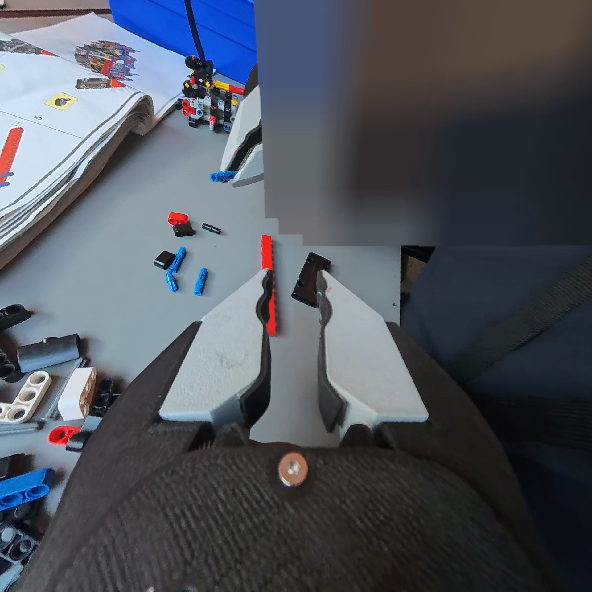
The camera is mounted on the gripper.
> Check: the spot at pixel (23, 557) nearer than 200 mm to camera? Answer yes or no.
Yes.
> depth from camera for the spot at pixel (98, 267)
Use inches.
It's 7 in away.
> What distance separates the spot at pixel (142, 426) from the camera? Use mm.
About 61 mm from the camera.
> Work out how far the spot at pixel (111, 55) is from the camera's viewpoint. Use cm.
Looks like 34 cm.
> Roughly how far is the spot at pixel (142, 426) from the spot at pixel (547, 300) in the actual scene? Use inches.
It's about 7 in.
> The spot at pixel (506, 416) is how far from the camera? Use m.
I'd estimate 0.14 m.
